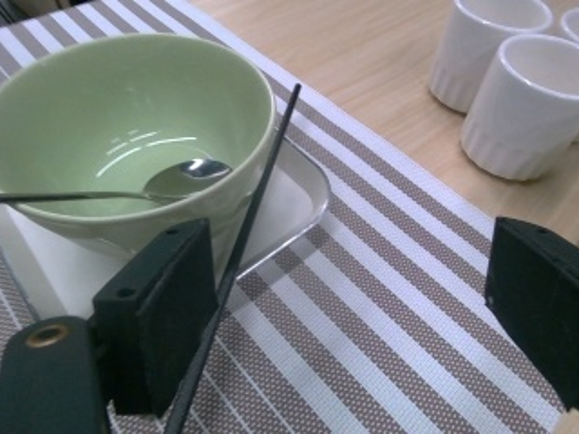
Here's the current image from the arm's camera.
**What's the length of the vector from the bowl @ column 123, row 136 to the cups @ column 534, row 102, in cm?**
22.3

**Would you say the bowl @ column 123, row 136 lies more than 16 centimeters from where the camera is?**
yes

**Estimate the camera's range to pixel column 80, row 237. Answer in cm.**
15.3

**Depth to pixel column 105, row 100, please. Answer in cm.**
21.4

